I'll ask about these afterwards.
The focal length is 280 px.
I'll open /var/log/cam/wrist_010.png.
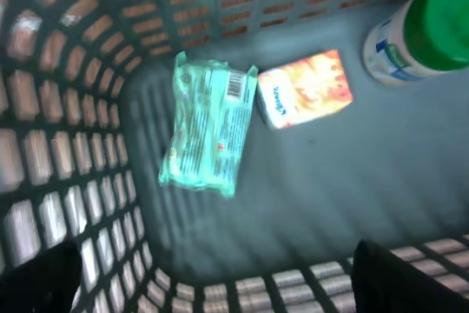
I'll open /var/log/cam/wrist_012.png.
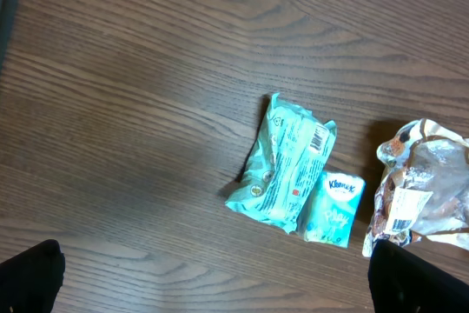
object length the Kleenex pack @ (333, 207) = 7.1 centimeters
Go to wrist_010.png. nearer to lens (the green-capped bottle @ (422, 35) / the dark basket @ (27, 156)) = the dark basket
